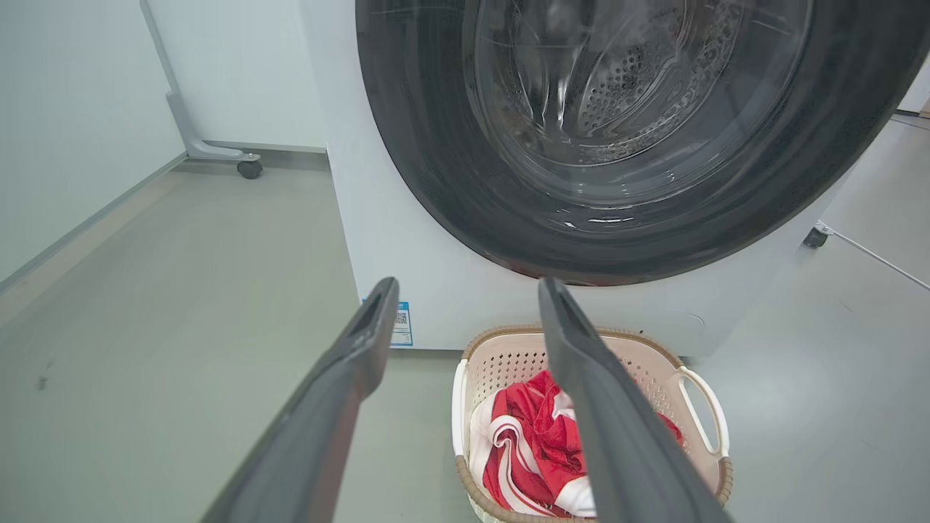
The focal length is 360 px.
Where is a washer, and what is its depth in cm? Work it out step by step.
Location: (605, 144)
Edges: (333, 177), (841, 177)
Span in the image = 841 - 333 = 508 px
Real span ≈ 55.9 cm
Distance from the camera = focal length · real span / span in the image = 360 · 55.9 / 508 = 39.6 cm
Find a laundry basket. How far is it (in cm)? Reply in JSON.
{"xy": [505, 354], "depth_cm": 50.9}
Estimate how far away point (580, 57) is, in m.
0.355
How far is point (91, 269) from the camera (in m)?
0.704
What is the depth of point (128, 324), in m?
0.615
